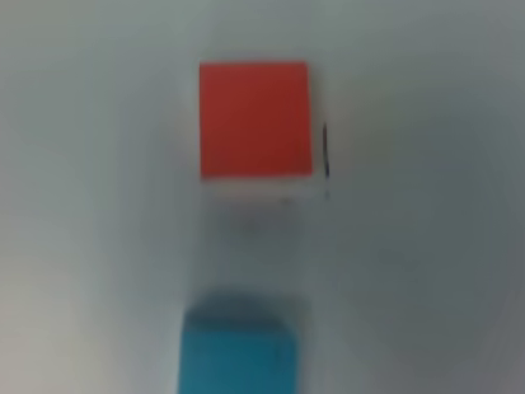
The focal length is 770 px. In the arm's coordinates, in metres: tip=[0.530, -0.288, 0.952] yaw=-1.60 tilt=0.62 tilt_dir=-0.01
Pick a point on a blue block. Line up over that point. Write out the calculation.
Blue block: at (239, 360)
Going straight down, the gripper lands at: (230, 294)
Gap right in the image ≈ 0.003 m
Gap up in the image ≈ -0.022 m
Image right, in the arm's axes = (cos(yaw), sin(yaw)) = (cos(-1.60), sin(-1.60)) = (-0.029, -1.000)
Image up, in the arm's axes = (-sin(yaw), cos(yaw)) = (1.000, -0.029)
Move = gap right * image right + gap up * image up = 0.003 * (-0.029, -1.000) + (-0.022) * (1.000, -0.029) = (-0.022, -0.002) m
Goal = tip + move = (0.530, -0.288) + (-0.022, -0.002) = (0.508, -0.290) m
Distance to move = sqrt((-0.022)^2 + (-0.002)^2) = 0.022 m
Lined up to begin with (within 0.02 m)? 0.022 >= 0.02, so no
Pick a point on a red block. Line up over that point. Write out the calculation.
Red block: at (257, 121)
Going straight down, the gripper lands at: (230, 294)
Gap right in the image ≈ 0.009 m
Gap up in the image ≈ 0.059 m
Image right, in the arm's axes = (cos(yaw), sin(yaw)) = (cos(-1.60), sin(-1.60)) = (-0.029, -1.000)
Image up, in the arm's axes = (-sin(yaw), cos(yaw)) = (1.000, -0.029)
Move = gap right * image right + gap up * image up = 0.009 * (-0.029, -1.000) + 0.059 * (1.000, -0.029) = (0.059, -0.011) m
Goal = tip + move = (0.530, -0.288) + (0.059, -0.011) = (0.589, -0.299) m
Distance to move = sqrt(0.059^2 + (-0.011)^2) = 0.060 m
Lined up to begin with (within 0.02 m)? 0.060 >= 0.02, so no
